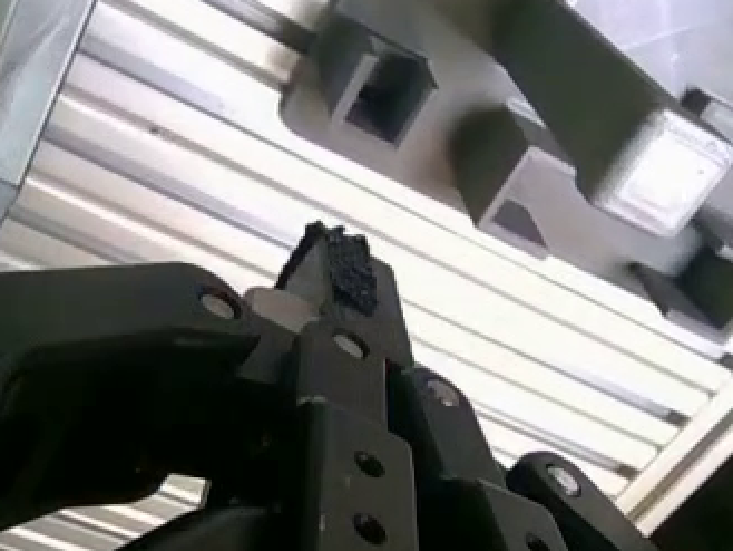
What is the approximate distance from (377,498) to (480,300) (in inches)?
12.77

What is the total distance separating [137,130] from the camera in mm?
348

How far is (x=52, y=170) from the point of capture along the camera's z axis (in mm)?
352

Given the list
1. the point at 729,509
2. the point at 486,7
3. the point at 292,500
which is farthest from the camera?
the point at 729,509

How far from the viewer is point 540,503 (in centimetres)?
11.0

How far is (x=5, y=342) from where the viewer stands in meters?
0.082

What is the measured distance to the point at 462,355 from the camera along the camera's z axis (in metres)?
0.421

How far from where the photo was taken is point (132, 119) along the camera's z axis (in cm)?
34.5

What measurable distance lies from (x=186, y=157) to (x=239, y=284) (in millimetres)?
63

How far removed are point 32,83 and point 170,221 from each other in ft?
0.258

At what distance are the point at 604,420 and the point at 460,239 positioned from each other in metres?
0.135

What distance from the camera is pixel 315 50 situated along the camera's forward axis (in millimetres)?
336

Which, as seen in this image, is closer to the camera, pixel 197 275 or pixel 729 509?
pixel 197 275

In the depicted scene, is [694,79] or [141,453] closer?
[141,453]

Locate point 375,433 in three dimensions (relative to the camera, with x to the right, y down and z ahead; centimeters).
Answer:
(0.1, 1.8, 9.7)

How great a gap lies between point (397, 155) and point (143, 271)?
0.261 metres

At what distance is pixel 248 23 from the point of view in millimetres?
332

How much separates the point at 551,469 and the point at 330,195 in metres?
0.265

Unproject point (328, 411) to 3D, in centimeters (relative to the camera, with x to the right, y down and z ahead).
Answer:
(-0.4, 1.5, 9.5)

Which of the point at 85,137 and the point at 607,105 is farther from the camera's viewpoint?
the point at 85,137

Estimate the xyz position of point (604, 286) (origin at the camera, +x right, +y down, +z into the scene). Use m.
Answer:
(0.108, 0.005, 0.410)

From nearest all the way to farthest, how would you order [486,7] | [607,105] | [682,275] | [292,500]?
[292,500] → [607,105] → [486,7] → [682,275]

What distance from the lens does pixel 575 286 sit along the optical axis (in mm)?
408
